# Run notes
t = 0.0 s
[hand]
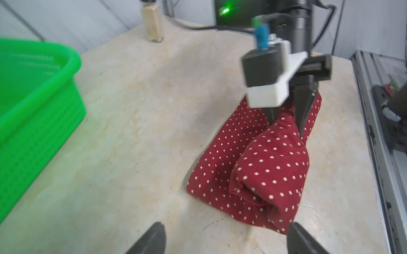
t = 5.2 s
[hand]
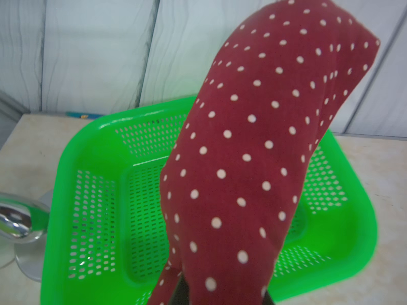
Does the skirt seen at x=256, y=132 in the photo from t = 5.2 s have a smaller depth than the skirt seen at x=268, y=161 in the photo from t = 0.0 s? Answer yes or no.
Yes

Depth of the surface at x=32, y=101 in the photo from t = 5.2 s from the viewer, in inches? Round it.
16in

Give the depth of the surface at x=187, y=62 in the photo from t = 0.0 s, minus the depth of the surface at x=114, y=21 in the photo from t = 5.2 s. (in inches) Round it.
7in

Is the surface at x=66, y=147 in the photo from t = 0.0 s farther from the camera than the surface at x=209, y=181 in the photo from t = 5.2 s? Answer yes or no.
Yes

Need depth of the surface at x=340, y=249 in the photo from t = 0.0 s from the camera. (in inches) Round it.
7in

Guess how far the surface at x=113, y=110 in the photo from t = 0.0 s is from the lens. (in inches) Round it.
13in

